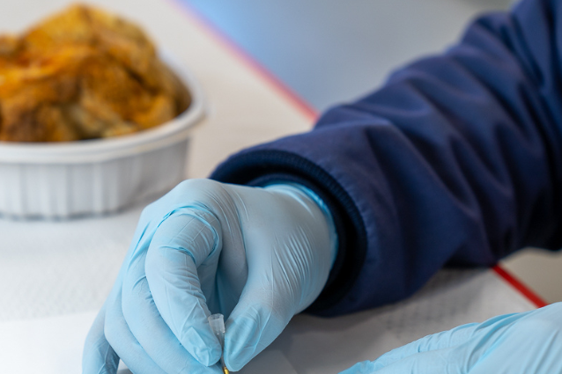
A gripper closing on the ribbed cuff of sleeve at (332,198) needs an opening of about 8 cm.
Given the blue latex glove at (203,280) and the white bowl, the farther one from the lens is the white bowl.
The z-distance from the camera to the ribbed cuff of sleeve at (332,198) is 43 cm.
